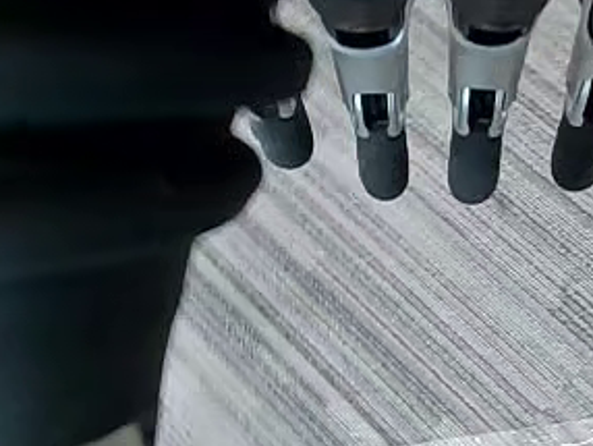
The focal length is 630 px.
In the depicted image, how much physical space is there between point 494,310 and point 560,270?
0.237 ft

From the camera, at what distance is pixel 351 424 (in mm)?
560

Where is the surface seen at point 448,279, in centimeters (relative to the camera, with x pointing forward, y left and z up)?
(58.1, -14.5, -5.2)

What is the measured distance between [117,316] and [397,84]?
4.29 inches

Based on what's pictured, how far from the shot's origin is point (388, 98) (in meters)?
0.174

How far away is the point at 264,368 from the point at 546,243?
0.970 feet

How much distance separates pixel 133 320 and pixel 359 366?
0.513 m

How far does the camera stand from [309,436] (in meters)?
0.568

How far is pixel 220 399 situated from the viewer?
60.7cm

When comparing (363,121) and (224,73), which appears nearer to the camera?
(224,73)

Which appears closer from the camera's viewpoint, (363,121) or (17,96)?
(17,96)

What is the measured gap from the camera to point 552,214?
573mm

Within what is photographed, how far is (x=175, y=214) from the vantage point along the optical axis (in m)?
0.068

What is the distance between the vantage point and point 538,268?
557 millimetres

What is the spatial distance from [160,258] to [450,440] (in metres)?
0.514

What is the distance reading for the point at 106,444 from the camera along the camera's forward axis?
0.093 m

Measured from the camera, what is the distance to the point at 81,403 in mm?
89

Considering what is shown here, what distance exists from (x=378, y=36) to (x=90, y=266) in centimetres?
9.4

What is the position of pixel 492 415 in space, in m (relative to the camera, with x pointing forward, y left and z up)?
(0.523, -0.174, -0.171)

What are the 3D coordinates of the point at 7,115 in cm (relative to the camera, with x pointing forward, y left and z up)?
(6.1, 2.4, 0.9)
